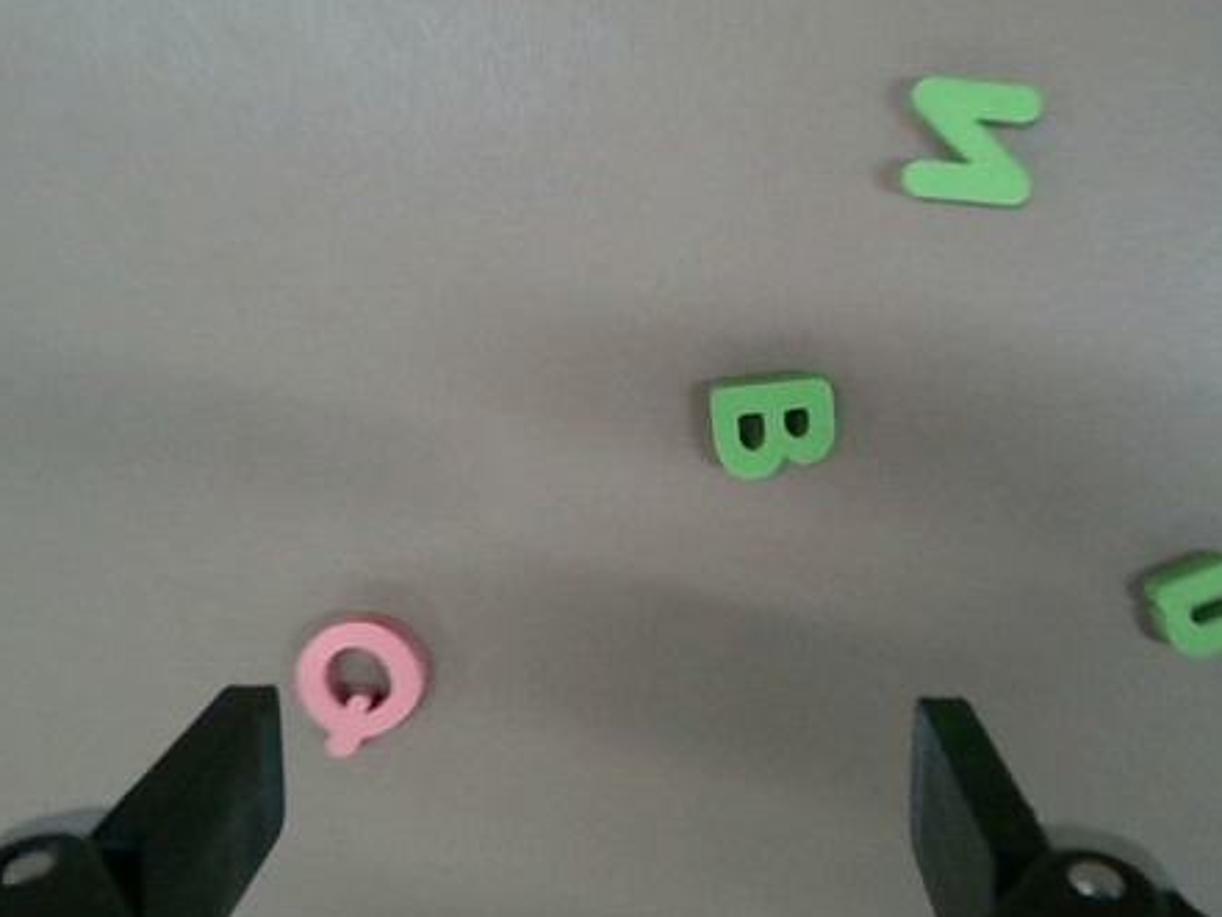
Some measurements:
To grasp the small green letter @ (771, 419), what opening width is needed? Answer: 3.2 centimetres.
